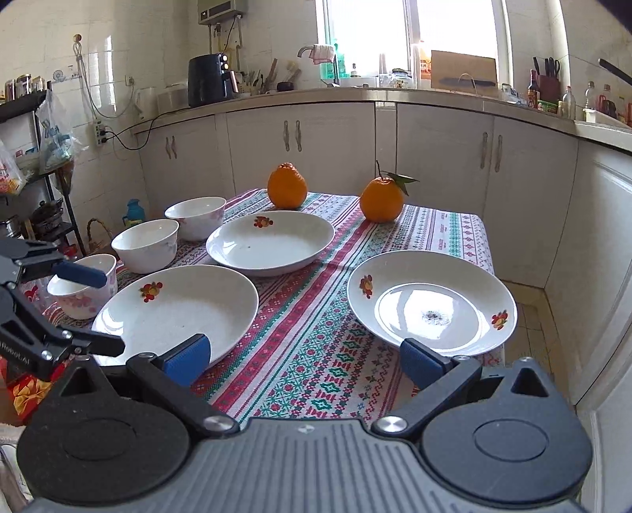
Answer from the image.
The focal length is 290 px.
<question>Is the spot at pixel (214, 158) more than 300 centimeters from where the picture was taken?</question>
<answer>Nope</answer>
<question>Tell me how far into the scene the spot at pixel (387, 319) sits, measured from the camera. (Unit: centimetres) No need to be exact.</question>
<answer>Around 29 centimeters</answer>
<question>What distance separates the spot at pixel (115, 114) from the spot at pixel (387, 319)? (Unit: centimetres) No need to be exact.</question>
<answer>Around 204 centimeters</answer>
<question>Hey, which is nearer the camera, the spot at pixel (204, 74) or the spot at pixel (59, 354)?</question>
<answer>The spot at pixel (59, 354)</answer>
<question>The spot at pixel (204, 74) and the spot at pixel (358, 373): distance? (Unit: centimetres) No need to be exact.</question>
<answer>Around 161 centimeters</answer>
